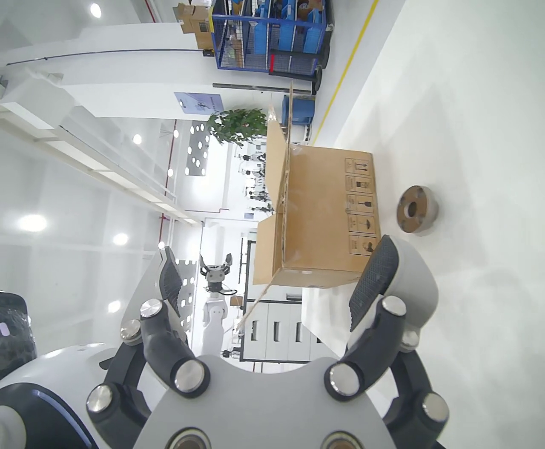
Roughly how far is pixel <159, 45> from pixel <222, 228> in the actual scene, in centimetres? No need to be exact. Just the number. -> 486
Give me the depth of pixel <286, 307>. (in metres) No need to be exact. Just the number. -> 1.22
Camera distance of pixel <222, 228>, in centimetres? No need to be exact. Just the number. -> 688
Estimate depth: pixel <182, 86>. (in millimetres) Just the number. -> 2966
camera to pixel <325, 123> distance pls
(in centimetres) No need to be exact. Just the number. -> 286
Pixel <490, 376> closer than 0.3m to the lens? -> Yes.
